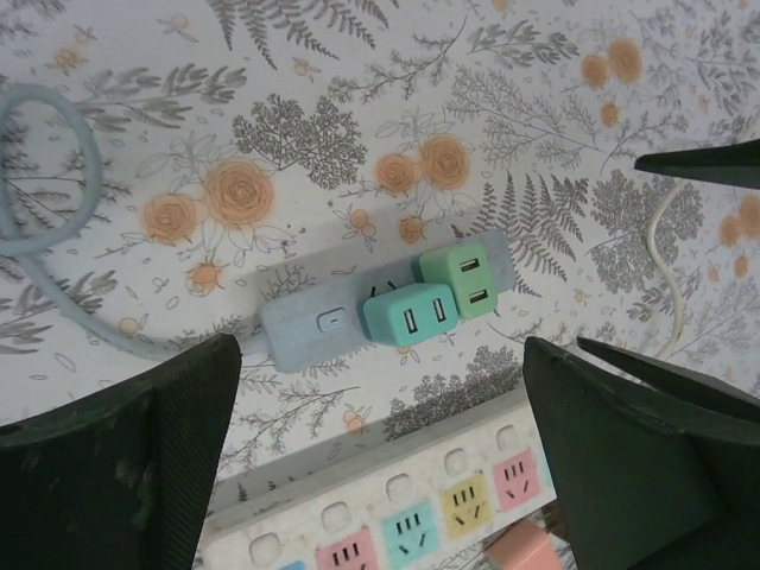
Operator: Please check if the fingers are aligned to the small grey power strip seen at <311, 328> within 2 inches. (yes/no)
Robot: no
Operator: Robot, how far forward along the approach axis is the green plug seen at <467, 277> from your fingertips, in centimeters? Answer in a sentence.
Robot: In the gripper's forward direction, the gap from the tips to the green plug seen at <467, 277> measures 8.7 centimeters.
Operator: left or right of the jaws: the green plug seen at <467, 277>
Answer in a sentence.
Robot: Measured against the claw, the green plug seen at <467, 277> lies right.
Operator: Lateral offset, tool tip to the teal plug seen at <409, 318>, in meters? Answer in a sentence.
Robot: The left-right offset of the teal plug seen at <409, 318> with respect to the end effector is 0.015 meters to the right.
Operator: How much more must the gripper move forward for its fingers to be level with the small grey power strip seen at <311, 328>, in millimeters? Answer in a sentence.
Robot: The axial distance from the jaws to the small grey power strip seen at <311, 328> is 72 millimeters.
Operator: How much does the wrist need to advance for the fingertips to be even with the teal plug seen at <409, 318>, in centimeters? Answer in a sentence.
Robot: To be level with the teal plug seen at <409, 318>, the gripper must still advance 6.2 centimeters.
